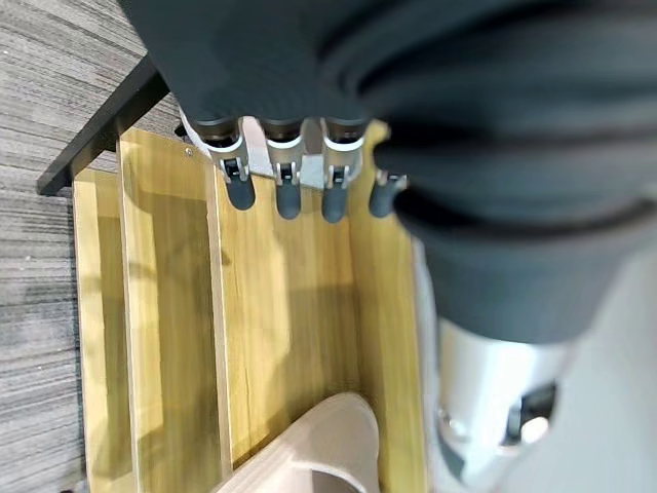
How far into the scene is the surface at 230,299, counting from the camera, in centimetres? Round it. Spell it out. Twenty-five centimetres.
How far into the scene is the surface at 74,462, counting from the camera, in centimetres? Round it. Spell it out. Forty-nine centimetres.
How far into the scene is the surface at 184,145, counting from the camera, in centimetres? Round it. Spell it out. Thirty-six centimetres.
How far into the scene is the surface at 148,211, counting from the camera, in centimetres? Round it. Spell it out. Thirty-three centimetres.
